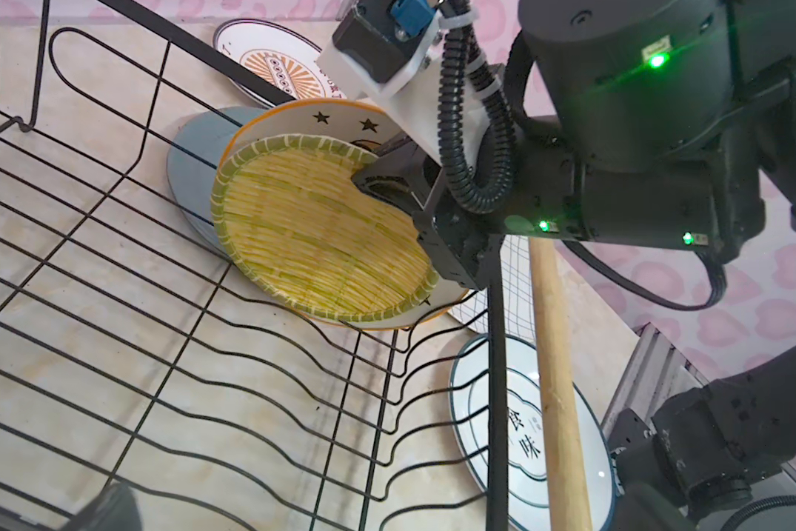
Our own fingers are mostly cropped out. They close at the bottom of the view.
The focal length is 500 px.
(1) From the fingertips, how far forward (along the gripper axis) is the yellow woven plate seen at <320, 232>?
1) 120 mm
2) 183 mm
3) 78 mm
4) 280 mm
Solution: 4) 280 mm
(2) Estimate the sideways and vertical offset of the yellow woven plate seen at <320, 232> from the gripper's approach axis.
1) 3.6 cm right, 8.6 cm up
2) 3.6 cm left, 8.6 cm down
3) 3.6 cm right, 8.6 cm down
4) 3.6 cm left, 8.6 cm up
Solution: 2) 3.6 cm left, 8.6 cm down
